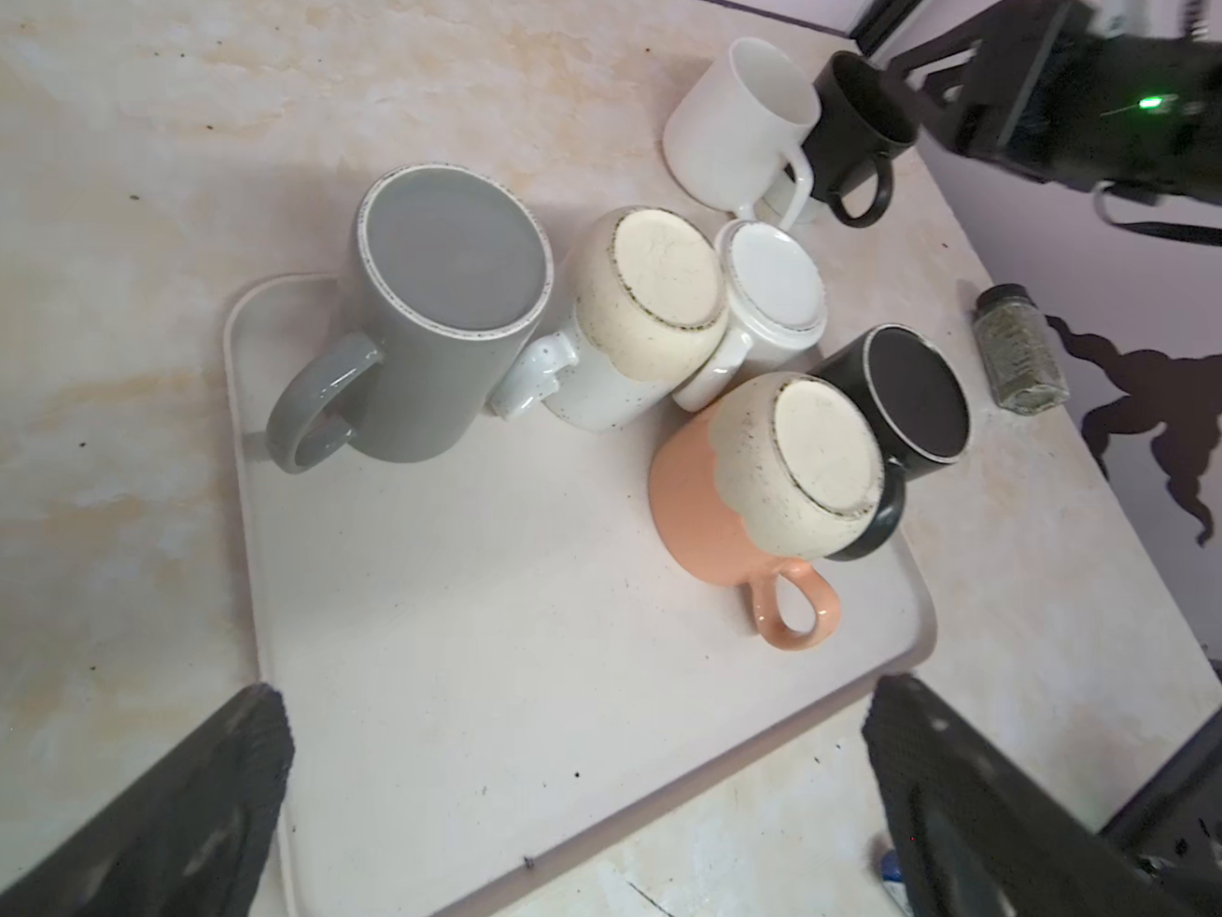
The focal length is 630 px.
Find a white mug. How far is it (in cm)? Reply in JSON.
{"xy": [737, 129], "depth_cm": 44.2}
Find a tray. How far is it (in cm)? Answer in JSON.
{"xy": [525, 685], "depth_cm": 28.7}
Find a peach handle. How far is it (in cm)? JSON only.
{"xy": [793, 569], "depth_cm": 31.5}
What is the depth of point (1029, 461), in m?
0.539
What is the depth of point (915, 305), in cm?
56.5
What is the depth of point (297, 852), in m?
0.229
